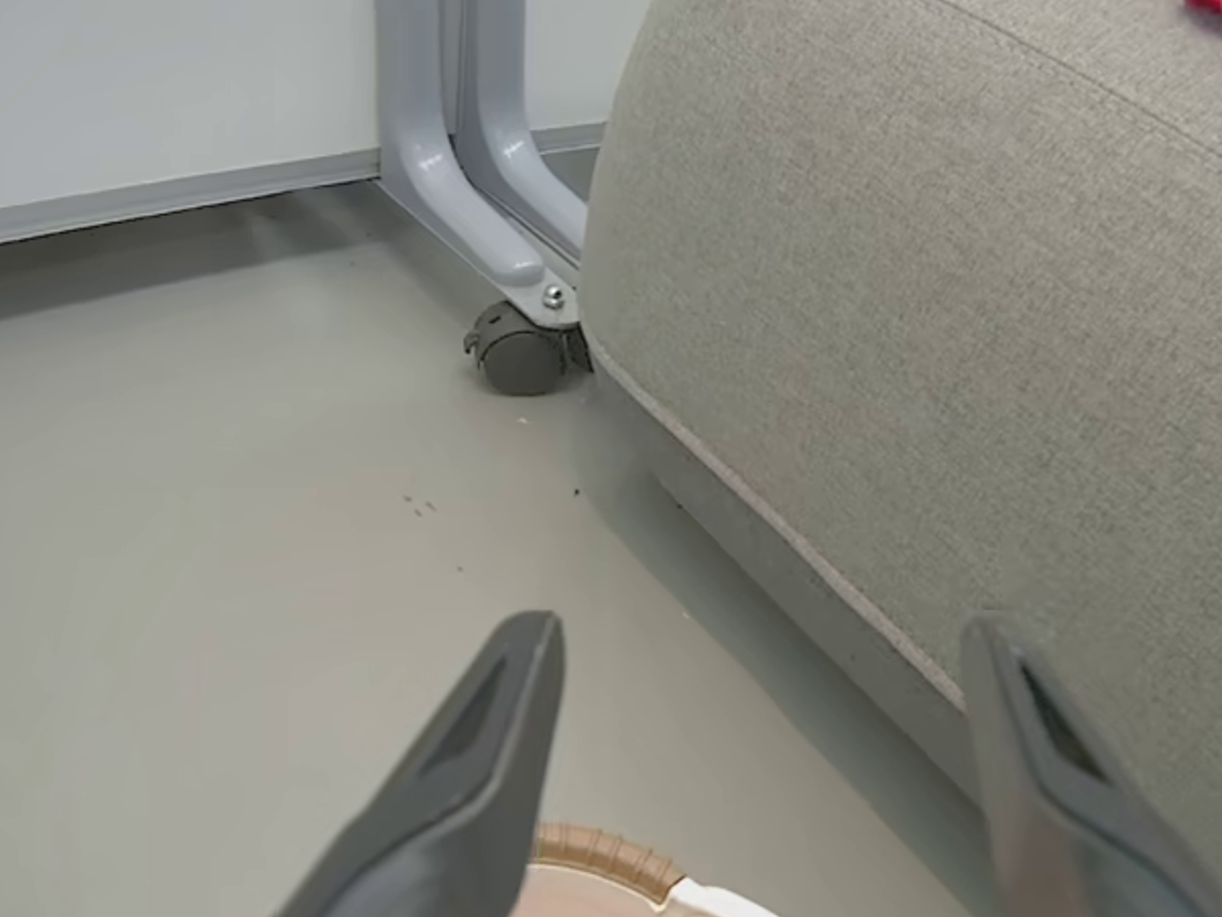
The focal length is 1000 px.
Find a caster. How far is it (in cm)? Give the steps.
Location: (519, 354)
Edge pixels: (468, 334), (565, 371)
Apparent size = sqrt((565 - 468)^2 + (371 - 334)^2) = 104 px
Physical size ≈ 6.5 cm
Distance from the camera = focal length * physical size / apparent size = 1000 * 6.5 / 104 = 62.5 cm
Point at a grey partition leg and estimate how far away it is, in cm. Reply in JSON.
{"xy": [501, 161], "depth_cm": 70.3}
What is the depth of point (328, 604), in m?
0.51
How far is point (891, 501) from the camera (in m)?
0.40
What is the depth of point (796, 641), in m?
0.57
